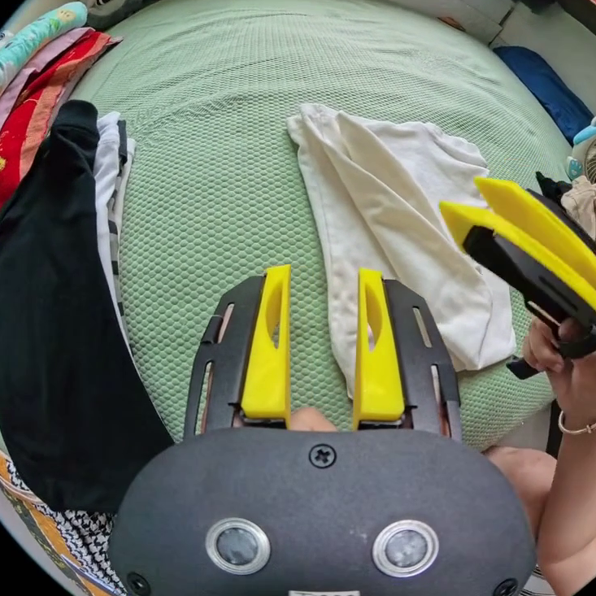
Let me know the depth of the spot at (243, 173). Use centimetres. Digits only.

20.8

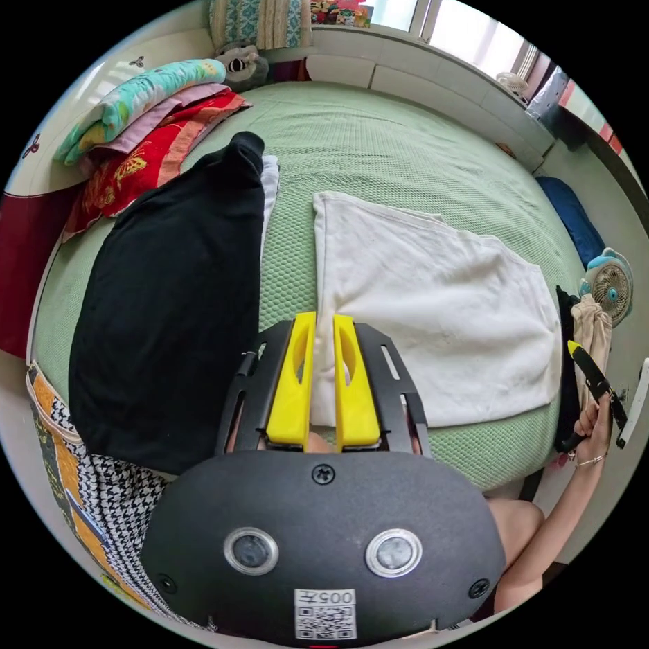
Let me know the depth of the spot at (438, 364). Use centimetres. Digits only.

22.1

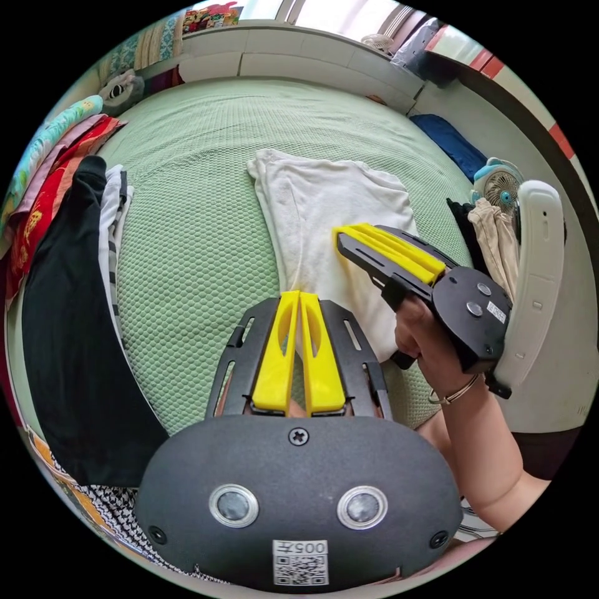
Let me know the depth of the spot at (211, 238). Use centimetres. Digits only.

17.6

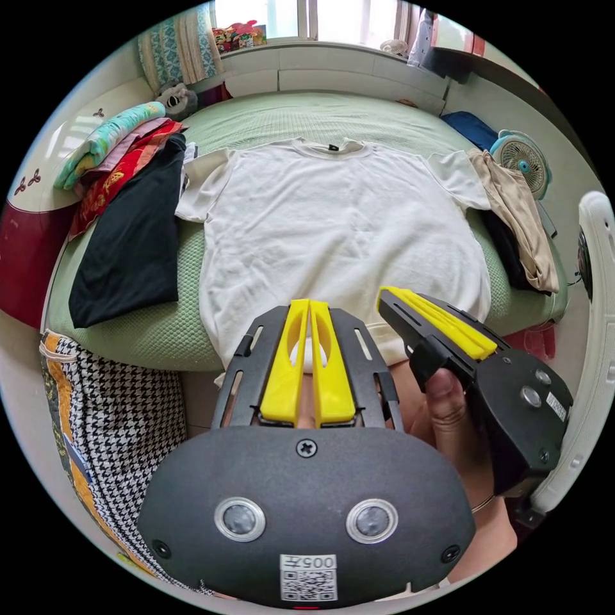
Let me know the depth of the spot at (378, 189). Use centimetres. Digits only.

27.7

